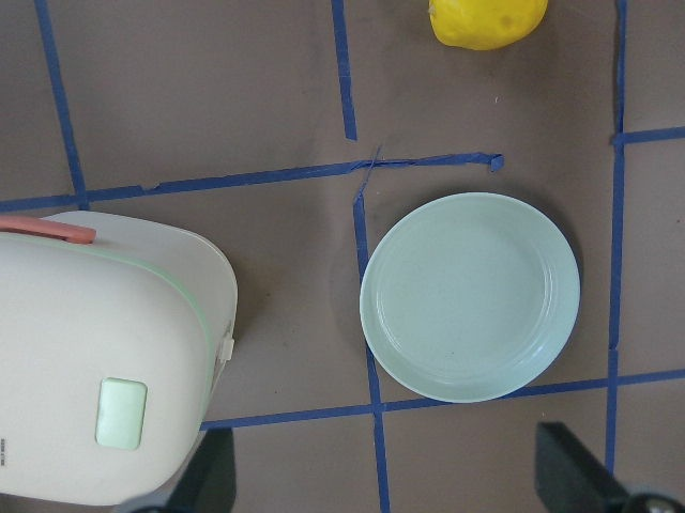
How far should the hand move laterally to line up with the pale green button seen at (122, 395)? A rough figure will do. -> left by 14 centimeters
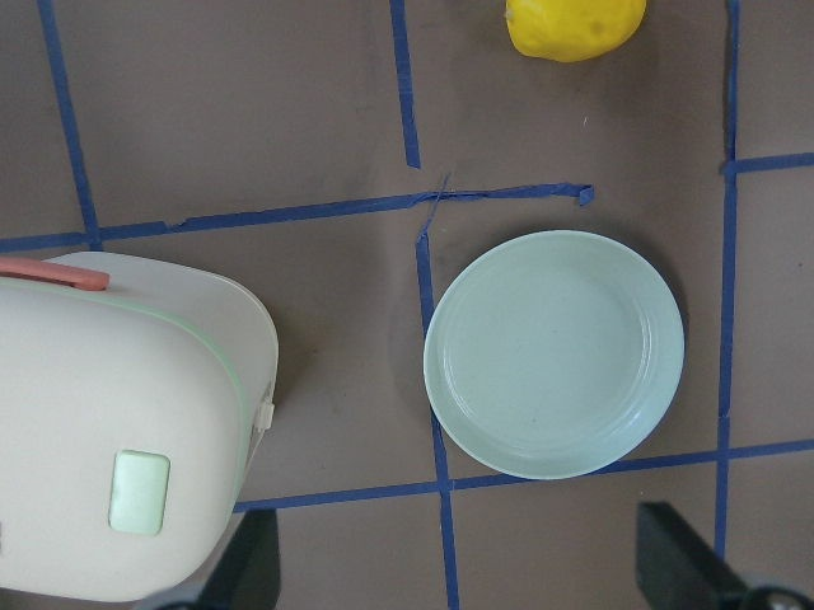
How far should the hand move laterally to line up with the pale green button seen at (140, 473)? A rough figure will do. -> left by 14 centimeters
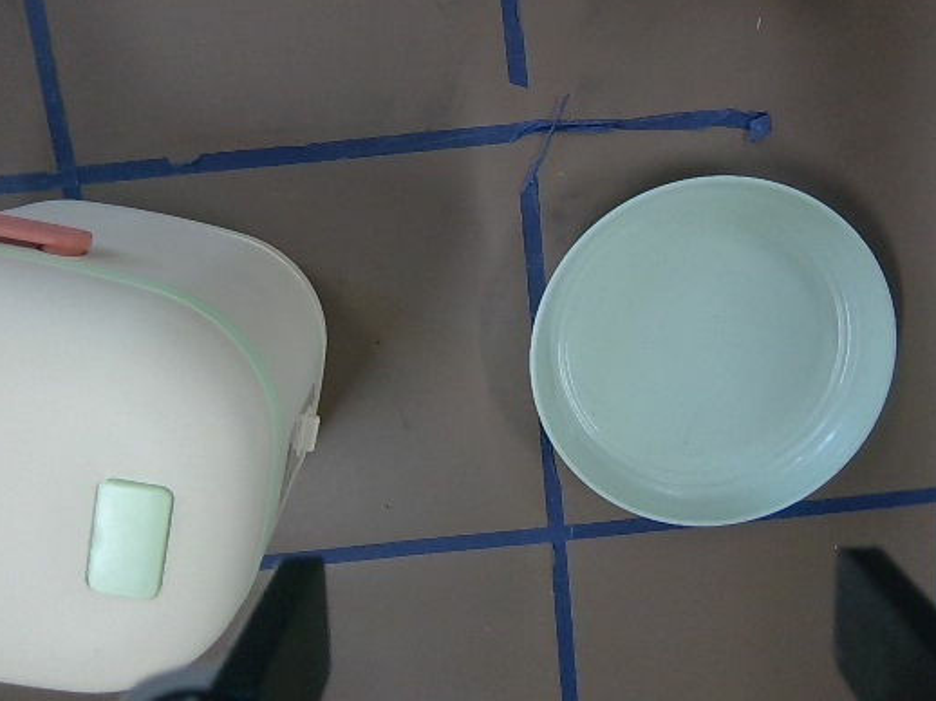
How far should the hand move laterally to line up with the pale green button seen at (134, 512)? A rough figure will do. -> left by 15 centimeters
